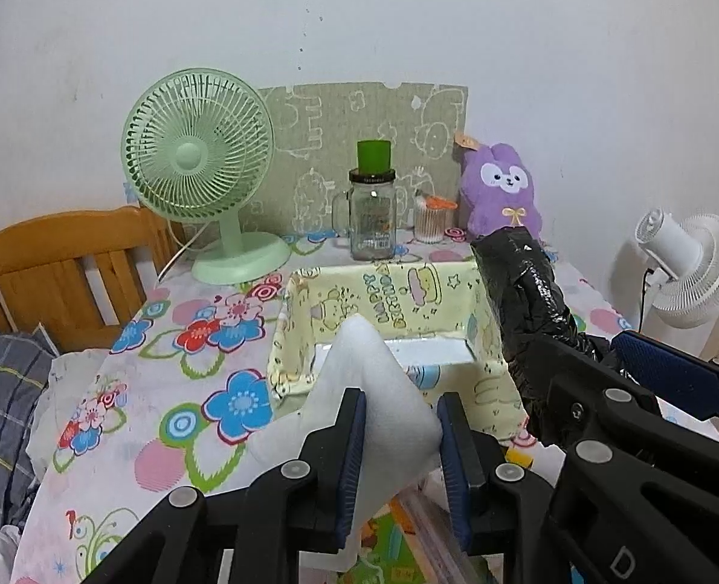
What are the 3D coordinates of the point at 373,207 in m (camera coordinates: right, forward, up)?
(0.019, 0.554, 0.128)

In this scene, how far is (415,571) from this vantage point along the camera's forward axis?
168mm

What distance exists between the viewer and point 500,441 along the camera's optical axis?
0.933ft

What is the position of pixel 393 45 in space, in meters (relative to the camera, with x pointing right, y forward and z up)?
(0.048, 0.553, 0.438)

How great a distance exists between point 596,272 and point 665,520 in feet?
3.133

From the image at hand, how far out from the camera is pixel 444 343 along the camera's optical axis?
15.42 inches

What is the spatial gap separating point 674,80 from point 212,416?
1.121m

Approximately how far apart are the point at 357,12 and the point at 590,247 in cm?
72.6

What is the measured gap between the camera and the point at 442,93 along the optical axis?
600 millimetres

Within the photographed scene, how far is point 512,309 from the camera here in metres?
0.136

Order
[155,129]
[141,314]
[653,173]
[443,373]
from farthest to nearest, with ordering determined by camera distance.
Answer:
[653,173] > [141,314] > [155,129] > [443,373]

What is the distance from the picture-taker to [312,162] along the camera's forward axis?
2.163ft

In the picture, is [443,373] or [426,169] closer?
[443,373]

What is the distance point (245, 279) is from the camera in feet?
1.845

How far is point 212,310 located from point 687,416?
0.611 meters

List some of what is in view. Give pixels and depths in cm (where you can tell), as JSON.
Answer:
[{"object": "green fan", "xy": [199, 146], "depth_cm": 41.0}, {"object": "yellow fabric bin", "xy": [298, 341]}, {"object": "glass jar", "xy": [373, 218]}]

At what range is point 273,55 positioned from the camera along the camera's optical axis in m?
0.552

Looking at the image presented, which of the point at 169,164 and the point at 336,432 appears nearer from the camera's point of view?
the point at 336,432
